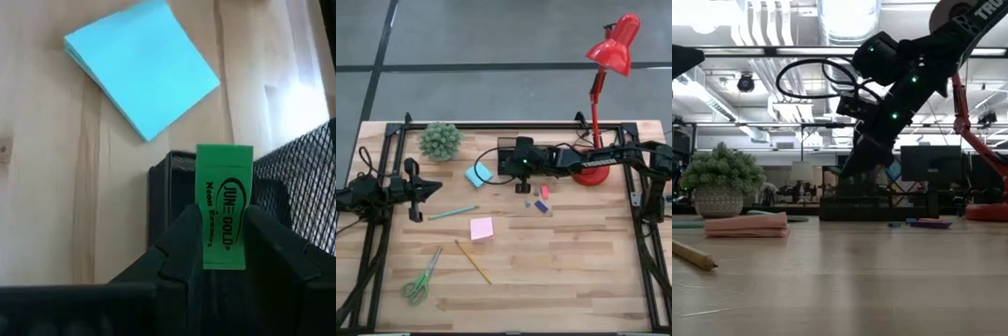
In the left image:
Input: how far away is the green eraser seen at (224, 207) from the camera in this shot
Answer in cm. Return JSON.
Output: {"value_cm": 10}
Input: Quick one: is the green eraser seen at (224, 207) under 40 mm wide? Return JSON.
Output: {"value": true}
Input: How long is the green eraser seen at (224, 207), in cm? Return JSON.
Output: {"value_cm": 4}
